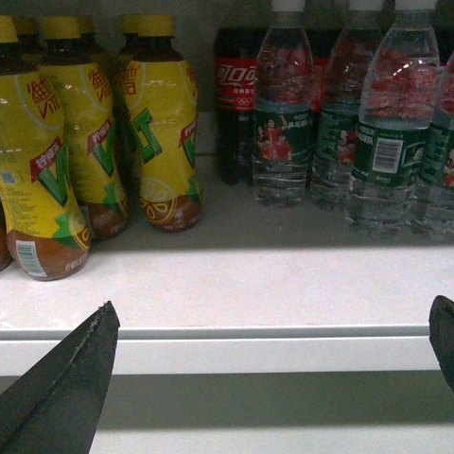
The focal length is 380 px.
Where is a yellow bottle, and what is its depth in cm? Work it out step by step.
Position in the image: (82, 87)
Edge pixels: (58, 17), (119, 232)
Size in pixels = √((119 − 58)² + (232 − 17)²) = 223 px
Real size ≈ 19.6 cm
Distance from the camera = focal length × real size ÷ size in pixels = 380 × 19.6 ÷ 223 = 33.4 cm
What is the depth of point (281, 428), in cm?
46.5
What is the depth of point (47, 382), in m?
0.071
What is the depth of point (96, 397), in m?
0.087
